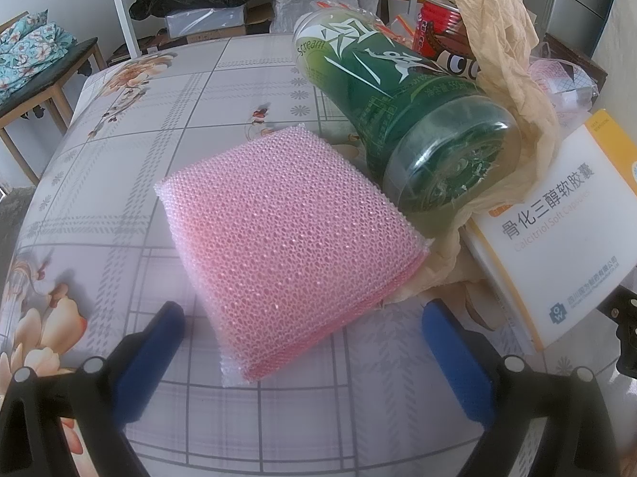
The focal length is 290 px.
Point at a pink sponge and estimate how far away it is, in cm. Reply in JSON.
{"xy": [287, 249], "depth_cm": 11.1}
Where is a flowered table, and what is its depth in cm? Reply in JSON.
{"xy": [120, 186], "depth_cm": 17.6}
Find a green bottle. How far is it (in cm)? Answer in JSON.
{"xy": [402, 111], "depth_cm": 11.2}
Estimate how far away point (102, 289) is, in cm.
13.2
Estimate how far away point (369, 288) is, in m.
0.11
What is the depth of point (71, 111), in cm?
71.6
